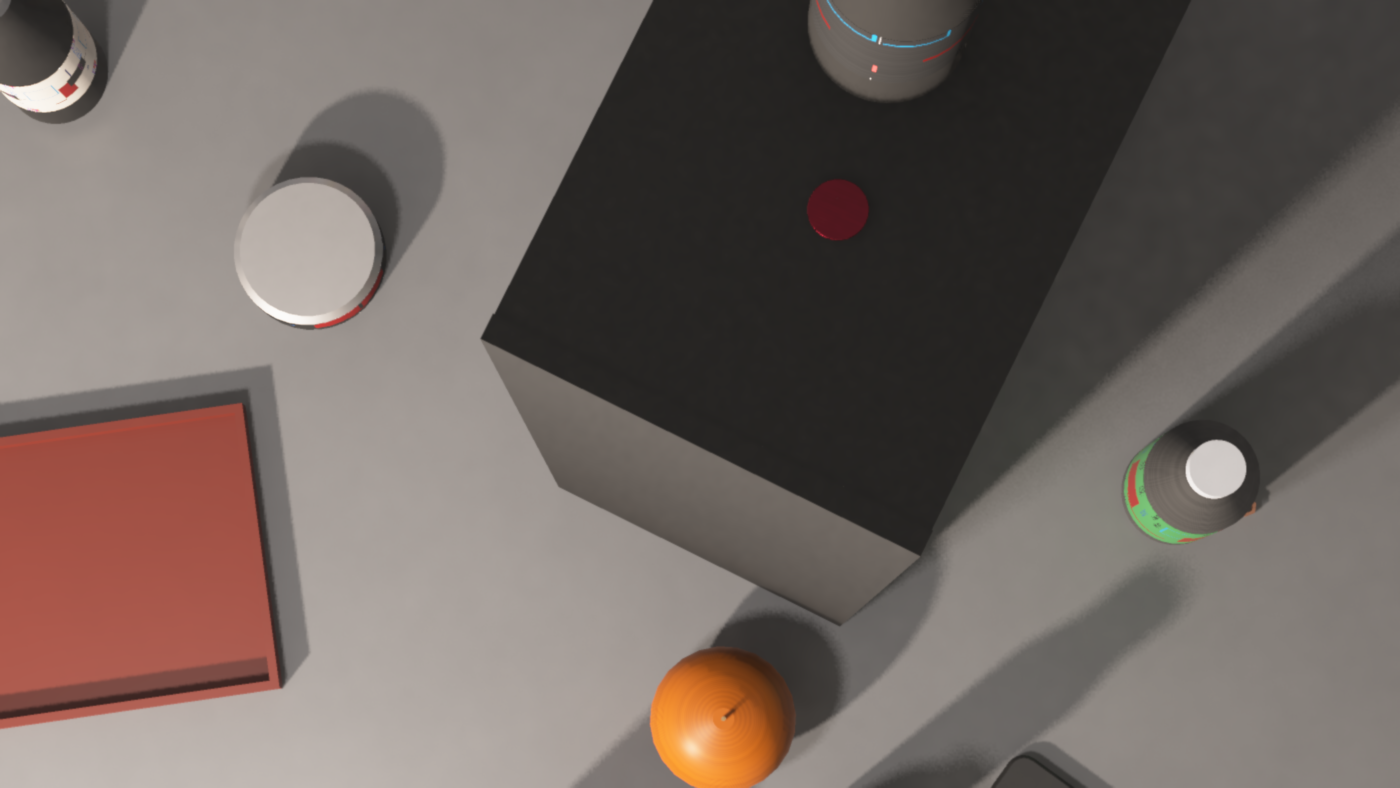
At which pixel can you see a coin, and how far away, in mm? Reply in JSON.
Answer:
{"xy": [838, 209], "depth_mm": 1301}

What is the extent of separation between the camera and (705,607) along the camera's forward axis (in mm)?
2023

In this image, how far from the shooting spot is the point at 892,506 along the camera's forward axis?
4.239 ft

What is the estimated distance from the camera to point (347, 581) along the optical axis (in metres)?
2.024

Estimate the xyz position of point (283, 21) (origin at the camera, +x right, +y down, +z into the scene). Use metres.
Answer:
(-0.243, -0.218, 2.057)

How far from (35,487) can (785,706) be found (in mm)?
451

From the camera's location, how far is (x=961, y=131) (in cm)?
130.6

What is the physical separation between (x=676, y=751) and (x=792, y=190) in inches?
27.74

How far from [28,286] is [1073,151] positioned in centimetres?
90.6

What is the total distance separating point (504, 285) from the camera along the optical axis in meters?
2.041

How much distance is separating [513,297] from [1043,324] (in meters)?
0.787

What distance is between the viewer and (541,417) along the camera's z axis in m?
1.543

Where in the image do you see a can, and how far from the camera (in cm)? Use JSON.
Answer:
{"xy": [310, 253], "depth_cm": 200.8}

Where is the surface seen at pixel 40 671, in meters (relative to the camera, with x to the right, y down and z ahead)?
(-0.378, 0.159, 2.016)

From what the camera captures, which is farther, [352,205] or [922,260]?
[352,205]

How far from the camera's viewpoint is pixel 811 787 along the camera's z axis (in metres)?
2.012

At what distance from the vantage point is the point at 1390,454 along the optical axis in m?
2.032
